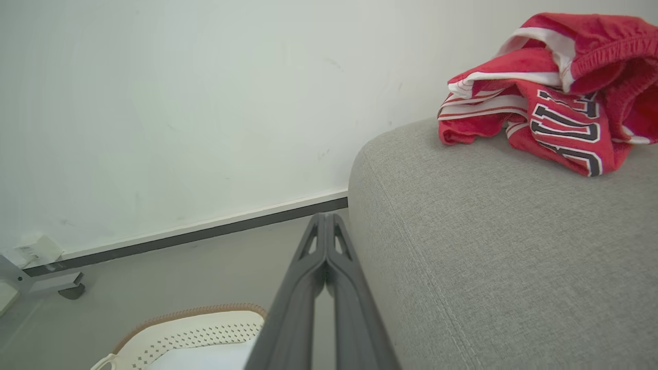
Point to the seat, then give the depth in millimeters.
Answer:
(488, 247), 212 millimeters

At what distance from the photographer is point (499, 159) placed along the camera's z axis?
0.280 m

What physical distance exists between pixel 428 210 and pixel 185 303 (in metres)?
0.676

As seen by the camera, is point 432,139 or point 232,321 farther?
point 232,321

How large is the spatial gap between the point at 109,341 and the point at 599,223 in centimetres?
94.4

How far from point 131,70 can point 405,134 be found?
24.23 inches

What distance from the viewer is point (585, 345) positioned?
5.59 inches

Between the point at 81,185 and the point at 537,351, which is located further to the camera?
the point at 81,185

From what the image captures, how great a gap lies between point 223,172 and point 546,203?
714 millimetres

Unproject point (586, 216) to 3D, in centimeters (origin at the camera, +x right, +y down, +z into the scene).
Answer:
(21.5, 1.0, 19.5)

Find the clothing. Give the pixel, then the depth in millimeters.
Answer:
(554,97), 237 millimeters

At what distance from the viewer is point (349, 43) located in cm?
56.4

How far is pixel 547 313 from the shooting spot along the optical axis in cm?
16.2

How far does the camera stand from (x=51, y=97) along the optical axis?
55.2cm

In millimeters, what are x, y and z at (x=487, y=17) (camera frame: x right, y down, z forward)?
(372, -435, 552)

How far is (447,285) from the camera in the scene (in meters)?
0.213

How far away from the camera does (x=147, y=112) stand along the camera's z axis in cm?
60.2

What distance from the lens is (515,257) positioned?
0.645ft

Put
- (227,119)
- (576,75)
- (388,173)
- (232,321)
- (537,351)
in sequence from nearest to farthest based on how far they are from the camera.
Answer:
(537,351) < (576,75) < (388,173) < (232,321) < (227,119)
